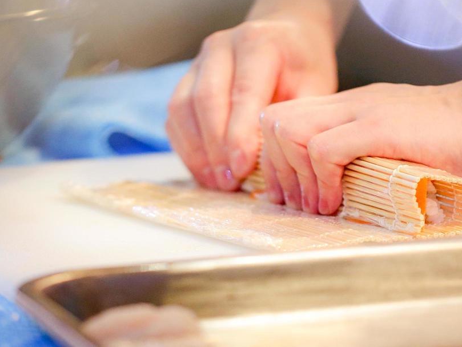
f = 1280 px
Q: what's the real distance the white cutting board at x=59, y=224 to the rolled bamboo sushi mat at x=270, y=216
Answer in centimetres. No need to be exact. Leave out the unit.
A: 12
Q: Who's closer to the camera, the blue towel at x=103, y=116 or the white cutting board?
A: white cutting board
